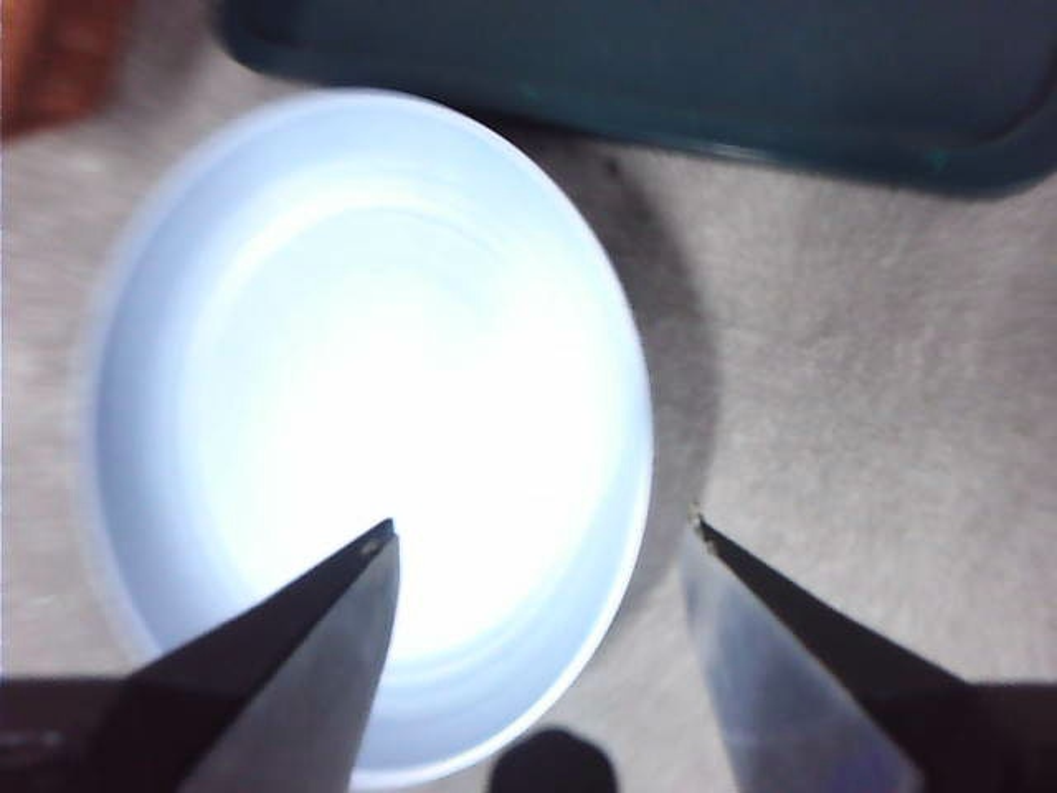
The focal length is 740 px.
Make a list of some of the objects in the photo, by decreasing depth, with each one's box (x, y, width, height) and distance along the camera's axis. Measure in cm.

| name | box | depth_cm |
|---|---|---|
| white bowl | [88, 91, 564, 697] | 25.0 |
| dark green tray | [218, 0, 839, 193] | 18.1 |

